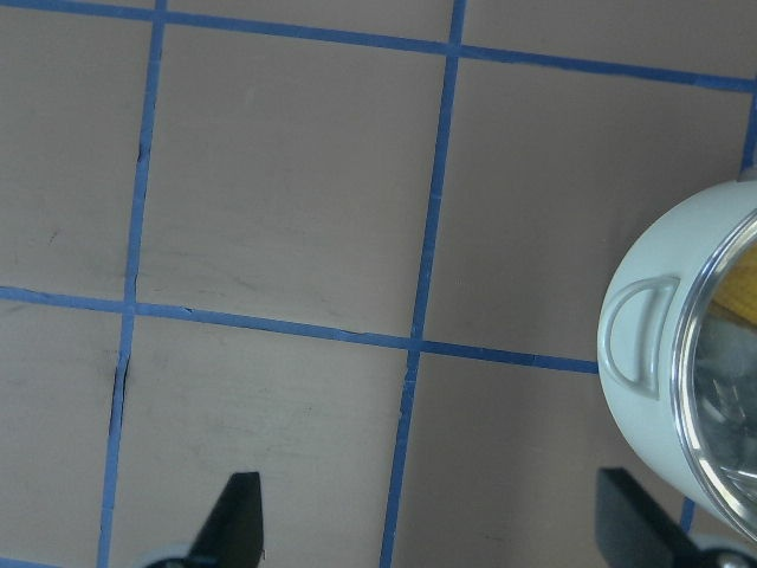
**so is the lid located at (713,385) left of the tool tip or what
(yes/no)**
No.

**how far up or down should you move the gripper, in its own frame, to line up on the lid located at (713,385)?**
42 millimeters down.

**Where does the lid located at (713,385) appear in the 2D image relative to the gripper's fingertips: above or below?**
Above.

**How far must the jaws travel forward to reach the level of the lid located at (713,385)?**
Approximately 241 millimeters.

